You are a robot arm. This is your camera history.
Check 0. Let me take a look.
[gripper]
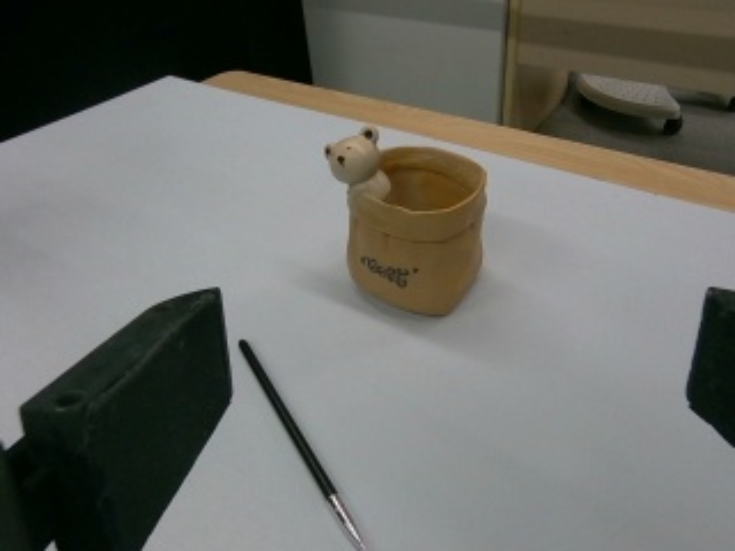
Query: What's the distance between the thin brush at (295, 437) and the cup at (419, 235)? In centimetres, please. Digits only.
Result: 11.8
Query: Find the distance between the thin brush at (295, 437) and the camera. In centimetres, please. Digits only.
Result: 24.5
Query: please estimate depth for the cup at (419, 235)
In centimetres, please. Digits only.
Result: 25.8
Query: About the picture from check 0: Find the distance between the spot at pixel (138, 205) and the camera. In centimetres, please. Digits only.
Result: 43.4
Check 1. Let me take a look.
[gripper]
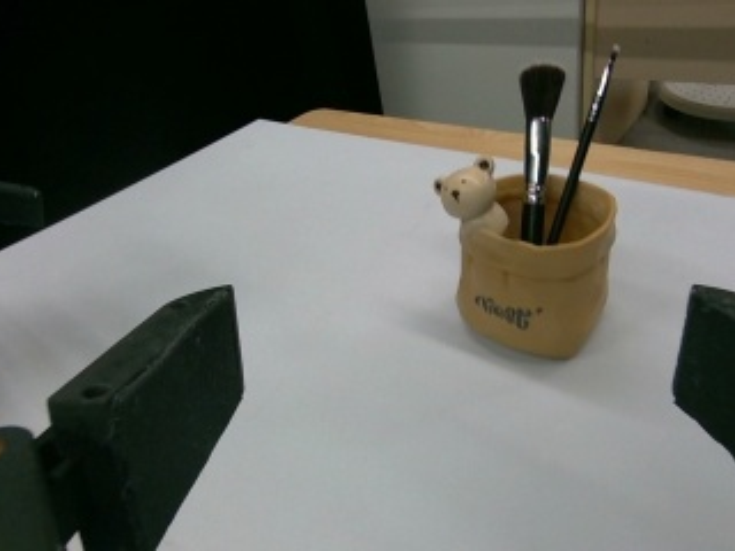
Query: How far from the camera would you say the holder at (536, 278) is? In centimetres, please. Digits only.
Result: 23.1
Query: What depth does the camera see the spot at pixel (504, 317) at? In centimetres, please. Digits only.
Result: 25.6
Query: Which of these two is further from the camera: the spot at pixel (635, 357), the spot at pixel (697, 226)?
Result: spot at pixel (697, 226)
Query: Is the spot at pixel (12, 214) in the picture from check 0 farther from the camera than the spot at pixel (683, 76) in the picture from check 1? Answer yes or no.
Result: No.
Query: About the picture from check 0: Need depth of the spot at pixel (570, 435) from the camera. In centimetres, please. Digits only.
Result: 23.1
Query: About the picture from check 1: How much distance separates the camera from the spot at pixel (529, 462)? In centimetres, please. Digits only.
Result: 22.1
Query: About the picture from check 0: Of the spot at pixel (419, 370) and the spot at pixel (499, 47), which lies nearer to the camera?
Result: spot at pixel (419, 370)
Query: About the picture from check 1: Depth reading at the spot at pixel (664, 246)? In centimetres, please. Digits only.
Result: 31.4
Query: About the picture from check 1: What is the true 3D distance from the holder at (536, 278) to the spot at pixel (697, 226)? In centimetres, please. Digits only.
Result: 17.6
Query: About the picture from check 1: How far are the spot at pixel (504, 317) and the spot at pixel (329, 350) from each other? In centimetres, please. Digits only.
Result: 11.1
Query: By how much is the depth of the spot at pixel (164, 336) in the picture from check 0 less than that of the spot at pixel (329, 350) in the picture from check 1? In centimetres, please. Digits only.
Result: 23.8
